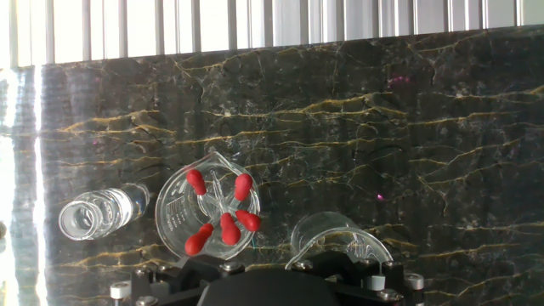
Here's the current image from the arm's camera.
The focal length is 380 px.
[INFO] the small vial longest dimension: 0.093m
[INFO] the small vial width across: 0.042m
